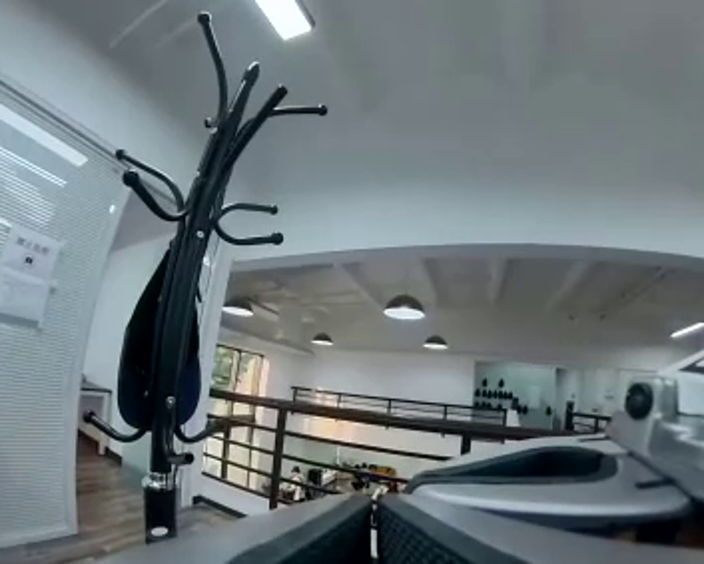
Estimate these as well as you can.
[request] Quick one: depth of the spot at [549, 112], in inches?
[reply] 76.9
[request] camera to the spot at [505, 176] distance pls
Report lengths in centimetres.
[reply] 195.1
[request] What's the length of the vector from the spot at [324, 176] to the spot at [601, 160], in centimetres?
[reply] 213.3
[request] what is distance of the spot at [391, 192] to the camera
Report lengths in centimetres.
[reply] 225.9
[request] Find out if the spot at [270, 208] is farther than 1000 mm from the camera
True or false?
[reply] false
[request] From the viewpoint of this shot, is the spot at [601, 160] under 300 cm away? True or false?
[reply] true
